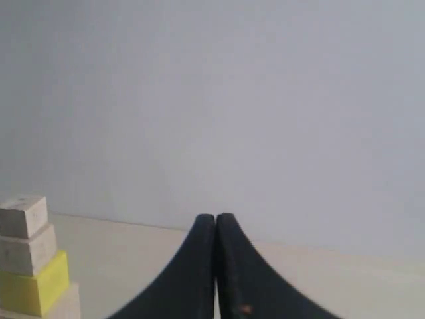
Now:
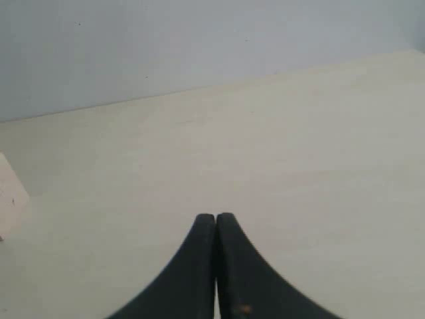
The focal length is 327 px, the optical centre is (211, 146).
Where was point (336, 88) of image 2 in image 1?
[396, 293]
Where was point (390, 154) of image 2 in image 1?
out of view
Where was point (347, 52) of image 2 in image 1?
[413, 250]
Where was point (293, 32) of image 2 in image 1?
[362, 218]
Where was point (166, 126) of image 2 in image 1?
hidden
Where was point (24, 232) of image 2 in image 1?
out of view
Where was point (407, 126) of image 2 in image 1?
out of view
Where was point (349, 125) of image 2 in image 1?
out of view
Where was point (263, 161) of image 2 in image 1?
out of view
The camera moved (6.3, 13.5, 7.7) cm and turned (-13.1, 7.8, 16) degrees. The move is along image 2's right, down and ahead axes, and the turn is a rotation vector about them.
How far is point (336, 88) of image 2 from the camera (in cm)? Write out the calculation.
In image 1: (396, 293)
Lens distortion: small
With the camera's turn undone = (396, 293) rotated by (13.1, -7.8, -16) degrees = (353, 161)
Parallax in y = 161 - 88 = 73 px
Pixels from centre = 161 - 146 = 15 px
Depth = (focal length * move down - pixels from centre * move ahead) / parallax = (327 * 13.5 - 15 * 7.7) / 73 = (4414.5 - 115.5) / 73 = 4299 / 73 = 58.9 cm
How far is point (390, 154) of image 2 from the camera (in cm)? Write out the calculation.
In image 1: out of view, so can't triangulate
Depth ~ 42.2 cm
